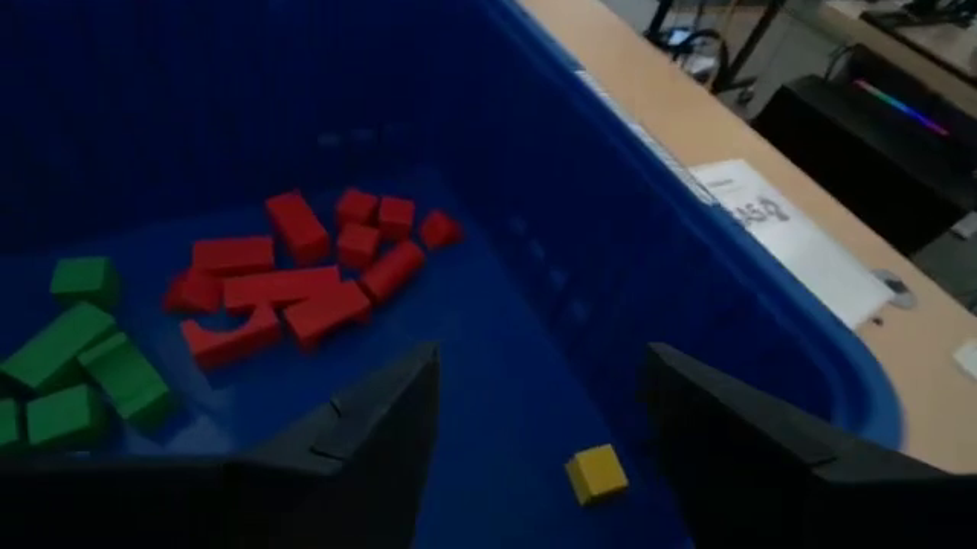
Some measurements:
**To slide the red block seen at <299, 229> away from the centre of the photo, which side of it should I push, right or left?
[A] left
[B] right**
[B]

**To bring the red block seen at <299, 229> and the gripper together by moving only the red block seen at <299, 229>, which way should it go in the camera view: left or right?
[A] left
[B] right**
[B]

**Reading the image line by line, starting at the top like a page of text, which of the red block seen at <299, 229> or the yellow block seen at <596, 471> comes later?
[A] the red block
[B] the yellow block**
[B]

